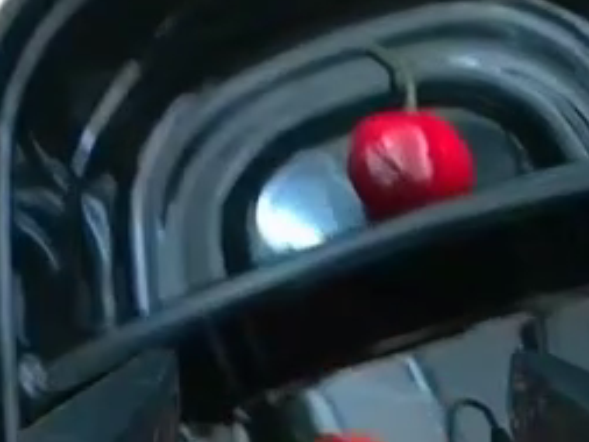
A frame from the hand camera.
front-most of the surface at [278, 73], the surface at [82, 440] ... surface at [82, 440]
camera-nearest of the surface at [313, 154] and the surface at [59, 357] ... surface at [59, 357]
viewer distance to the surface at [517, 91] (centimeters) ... 17.4
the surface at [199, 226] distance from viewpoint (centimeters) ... 17.6
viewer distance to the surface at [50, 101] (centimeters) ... 15.7
